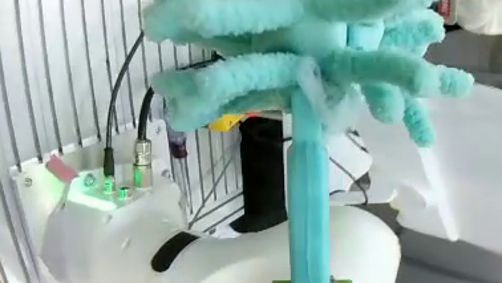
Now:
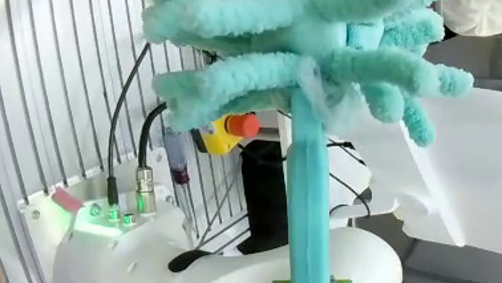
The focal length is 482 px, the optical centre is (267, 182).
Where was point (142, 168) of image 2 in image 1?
[141, 140]
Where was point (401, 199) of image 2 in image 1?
[400, 190]
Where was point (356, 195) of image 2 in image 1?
[353, 181]
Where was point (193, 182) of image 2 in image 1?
[190, 156]
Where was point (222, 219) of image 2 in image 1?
[217, 196]
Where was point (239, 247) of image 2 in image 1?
[232, 225]
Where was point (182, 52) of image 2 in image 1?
hidden
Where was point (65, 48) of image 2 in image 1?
[70, 10]
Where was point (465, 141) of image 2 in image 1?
[473, 137]
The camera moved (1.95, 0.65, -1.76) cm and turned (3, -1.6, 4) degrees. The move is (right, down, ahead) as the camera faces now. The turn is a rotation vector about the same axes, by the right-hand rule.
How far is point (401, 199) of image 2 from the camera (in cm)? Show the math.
Match in image 1: (400, 190)
Lens distortion: small
Without the rotation = (400, 190) rotated by (-3, 1.6, -4) degrees = (416, 206)
Disparity in x = 416 - 401 = 15 px
Pixels from centre = 416 - 267 = 149 px
Depth = (focal length · move right - pixels from centre · move ahead) / disparity = (482 · 1.95 - 149 · (-1.76)) / 15 = (939.9 - (-262.24)) / 15 = 1202.14 / 15 = 80.1 cm
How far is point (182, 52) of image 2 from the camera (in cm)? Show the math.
Match in image 1: hidden, so can't triangulate
Depth by eye ≈ 70.4 cm
